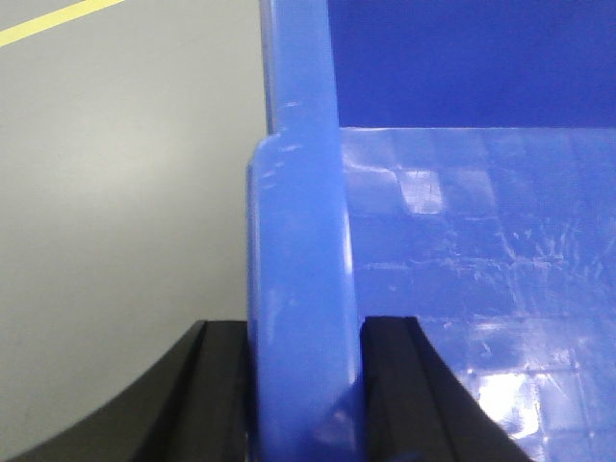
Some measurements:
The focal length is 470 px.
What's the distance to pixel [293, 346] from the camera position? Answer in cm. Return JSON. -> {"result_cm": 8.6}
Is pixel [263, 183] farther from the camera than pixel [603, 328], or is it the other way around? Return JSON. -> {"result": "pixel [603, 328]"}
Give me the depth of pixel [601, 382]. Answer in cm. Return JSON. -> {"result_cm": 28.2}
